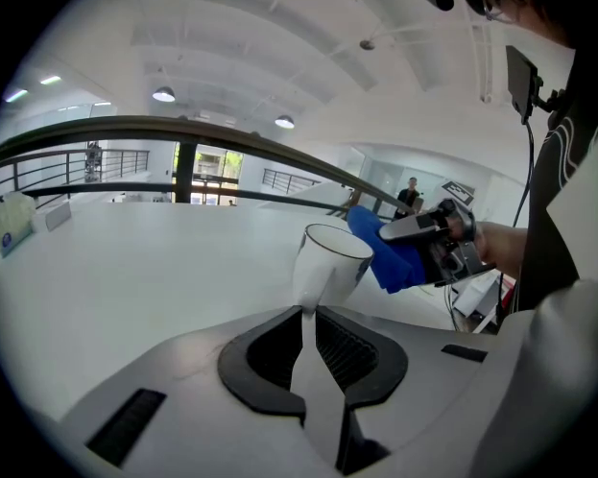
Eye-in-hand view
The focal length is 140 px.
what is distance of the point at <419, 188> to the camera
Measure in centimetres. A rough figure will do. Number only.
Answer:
328
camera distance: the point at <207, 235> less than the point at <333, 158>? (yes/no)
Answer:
yes
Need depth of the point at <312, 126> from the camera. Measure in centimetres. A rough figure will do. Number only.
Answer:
375
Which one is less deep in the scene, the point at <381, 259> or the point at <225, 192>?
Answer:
point at <381, 259>
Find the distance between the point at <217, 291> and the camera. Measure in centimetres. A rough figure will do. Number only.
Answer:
17
